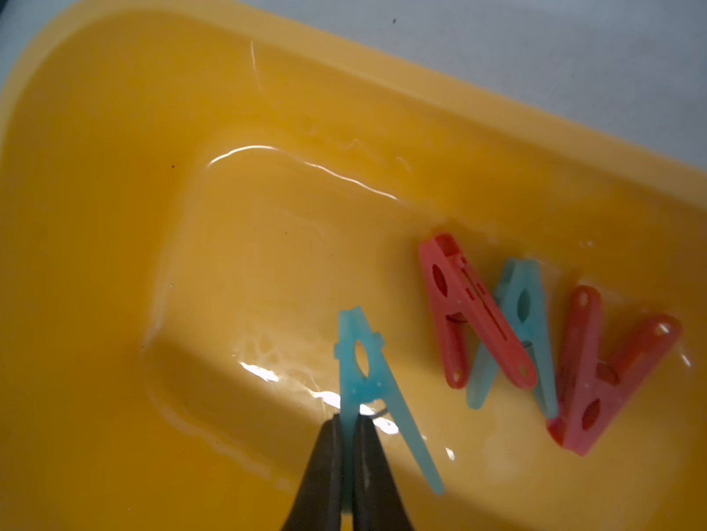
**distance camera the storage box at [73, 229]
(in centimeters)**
About 9.8 cm.

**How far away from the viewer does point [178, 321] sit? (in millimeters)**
About 142 mm.

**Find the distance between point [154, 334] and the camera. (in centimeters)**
About 14.1 cm.

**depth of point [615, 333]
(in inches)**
About 4.4 in.

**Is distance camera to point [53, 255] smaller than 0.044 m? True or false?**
False.

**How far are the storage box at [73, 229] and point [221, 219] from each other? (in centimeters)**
About 5.1 cm.

